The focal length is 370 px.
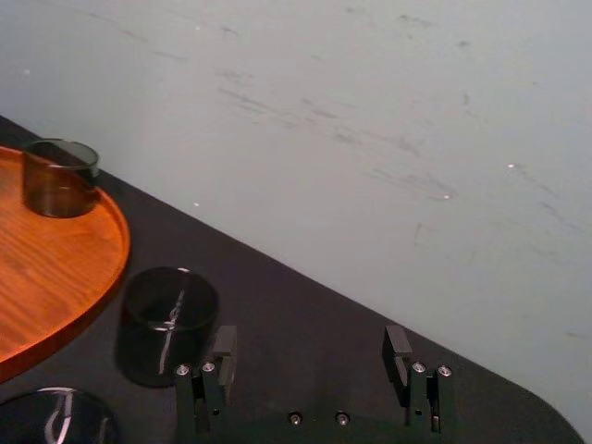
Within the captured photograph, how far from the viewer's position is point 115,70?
0.456m

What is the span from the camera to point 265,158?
1.424 ft

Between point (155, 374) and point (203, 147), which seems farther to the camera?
point (203, 147)

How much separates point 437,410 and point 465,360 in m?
0.329

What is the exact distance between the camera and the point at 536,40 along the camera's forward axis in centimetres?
32.6

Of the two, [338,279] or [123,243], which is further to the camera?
[338,279]

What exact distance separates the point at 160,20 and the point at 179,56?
0.146ft

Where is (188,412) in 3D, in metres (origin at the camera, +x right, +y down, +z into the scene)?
(-0.042, 0.071, 0.138)

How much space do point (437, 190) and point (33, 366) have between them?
0.383 metres

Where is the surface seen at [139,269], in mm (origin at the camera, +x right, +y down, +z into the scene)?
(-156, 41, 356)

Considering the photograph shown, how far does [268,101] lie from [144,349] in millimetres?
290

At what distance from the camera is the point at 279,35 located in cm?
38.6

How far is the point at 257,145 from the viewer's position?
1.415 ft

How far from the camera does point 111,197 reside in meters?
0.452

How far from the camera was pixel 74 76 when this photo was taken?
1.563ft

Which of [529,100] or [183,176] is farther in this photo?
[183,176]

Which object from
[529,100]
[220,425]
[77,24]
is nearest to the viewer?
[220,425]

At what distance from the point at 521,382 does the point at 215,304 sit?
0.386 meters

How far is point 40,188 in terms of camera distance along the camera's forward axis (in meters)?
0.356

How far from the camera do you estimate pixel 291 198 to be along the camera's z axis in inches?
17.32

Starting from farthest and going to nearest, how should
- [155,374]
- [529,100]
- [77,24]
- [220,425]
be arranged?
[77,24] > [529,100] > [155,374] > [220,425]

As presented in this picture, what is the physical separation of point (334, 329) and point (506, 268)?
201mm

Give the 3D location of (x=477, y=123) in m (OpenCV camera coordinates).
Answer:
(0.179, -0.104, 0.361)
